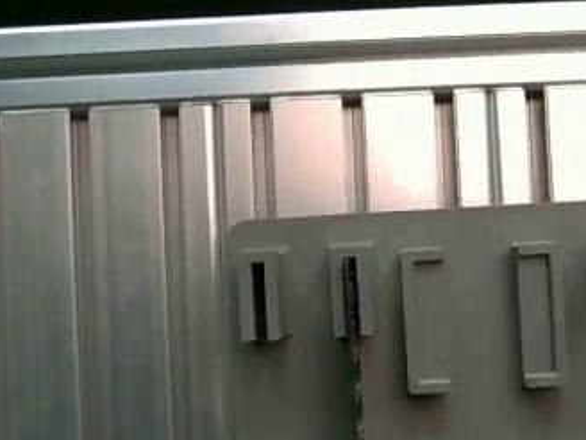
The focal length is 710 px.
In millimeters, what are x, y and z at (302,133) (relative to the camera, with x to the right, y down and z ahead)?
(5, -37, 311)

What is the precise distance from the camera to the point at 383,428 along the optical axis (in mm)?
291

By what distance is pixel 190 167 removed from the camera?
31.5 centimetres

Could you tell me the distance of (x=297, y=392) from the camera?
296 millimetres

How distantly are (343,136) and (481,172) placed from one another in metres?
0.062

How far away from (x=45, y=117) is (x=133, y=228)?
62 millimetres

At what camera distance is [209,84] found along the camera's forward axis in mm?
317

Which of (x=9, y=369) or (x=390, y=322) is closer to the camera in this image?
(x=390, y=322)

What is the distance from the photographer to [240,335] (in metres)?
0.302

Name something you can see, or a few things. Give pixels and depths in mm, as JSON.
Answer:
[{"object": "ram stick", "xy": [359, 437], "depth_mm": 288}]

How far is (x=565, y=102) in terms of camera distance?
302mm

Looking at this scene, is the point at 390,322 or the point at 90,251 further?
the point at 90,251

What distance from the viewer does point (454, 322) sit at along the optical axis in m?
0.291

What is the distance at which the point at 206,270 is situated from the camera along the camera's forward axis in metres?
0.310

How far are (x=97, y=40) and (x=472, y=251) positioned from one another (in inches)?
7.34

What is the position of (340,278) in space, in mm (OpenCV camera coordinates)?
(19, 23, 280)
